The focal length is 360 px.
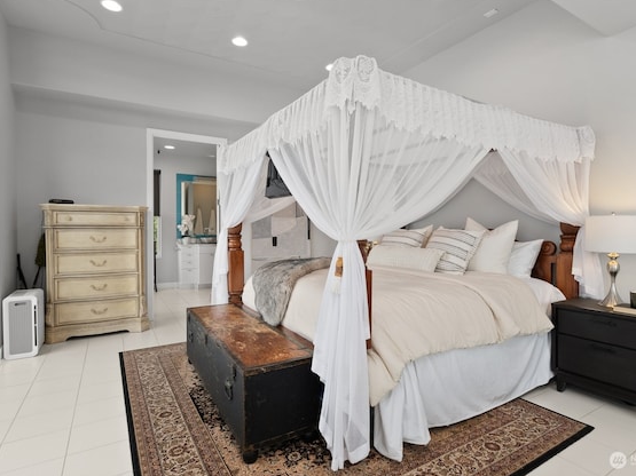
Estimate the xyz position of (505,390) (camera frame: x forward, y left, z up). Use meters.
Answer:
(2.36, -1.23, -1.00)

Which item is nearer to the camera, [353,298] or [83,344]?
[353,298]

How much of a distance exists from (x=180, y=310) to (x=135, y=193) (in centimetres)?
173

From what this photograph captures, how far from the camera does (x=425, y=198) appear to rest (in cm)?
205

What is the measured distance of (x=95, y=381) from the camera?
283 centimetres

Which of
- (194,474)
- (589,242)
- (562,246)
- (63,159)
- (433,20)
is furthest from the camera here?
(63,159)

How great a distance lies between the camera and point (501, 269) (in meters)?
2.94

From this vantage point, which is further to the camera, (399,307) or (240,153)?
(240,153)

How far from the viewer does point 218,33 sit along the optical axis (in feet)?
12.2

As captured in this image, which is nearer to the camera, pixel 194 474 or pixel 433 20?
pixel 194 474

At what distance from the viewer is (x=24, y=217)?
4083 mm

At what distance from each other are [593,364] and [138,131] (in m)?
5.13

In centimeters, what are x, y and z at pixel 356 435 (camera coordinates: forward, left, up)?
(173, -19, -94)

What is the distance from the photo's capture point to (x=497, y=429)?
2.06 m

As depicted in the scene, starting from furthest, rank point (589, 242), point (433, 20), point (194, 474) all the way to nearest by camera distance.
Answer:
point (433, 20), point (589, 242), point (194, 474)

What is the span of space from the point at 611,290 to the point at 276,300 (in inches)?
90.9

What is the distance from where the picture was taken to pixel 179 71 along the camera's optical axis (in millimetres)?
4424

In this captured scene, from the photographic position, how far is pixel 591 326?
237cm

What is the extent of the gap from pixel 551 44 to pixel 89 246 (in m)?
4.88

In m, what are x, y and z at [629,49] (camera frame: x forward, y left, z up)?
(2.64, -2.32, 1.41)

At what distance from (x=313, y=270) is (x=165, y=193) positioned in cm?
533

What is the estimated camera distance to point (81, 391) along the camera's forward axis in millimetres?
2639

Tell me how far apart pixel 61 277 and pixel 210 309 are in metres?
1.90
